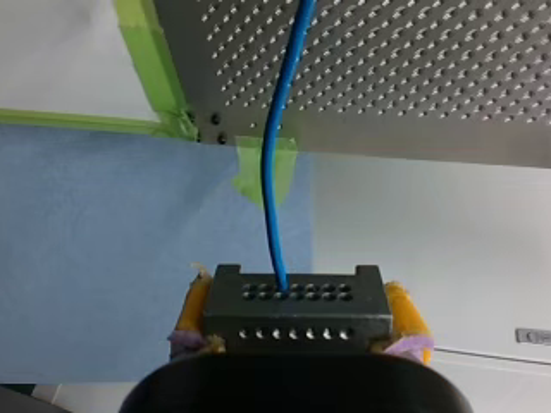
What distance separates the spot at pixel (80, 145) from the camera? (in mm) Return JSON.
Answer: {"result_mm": 748}
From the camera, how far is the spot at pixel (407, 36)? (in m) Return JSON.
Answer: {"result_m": 0.446}
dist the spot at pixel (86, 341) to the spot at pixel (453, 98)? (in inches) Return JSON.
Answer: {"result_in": 28.6}
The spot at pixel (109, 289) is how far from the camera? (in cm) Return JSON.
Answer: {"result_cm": 85.9}
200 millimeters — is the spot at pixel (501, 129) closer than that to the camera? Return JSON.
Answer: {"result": false}
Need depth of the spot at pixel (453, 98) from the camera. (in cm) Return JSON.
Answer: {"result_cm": 48.7}
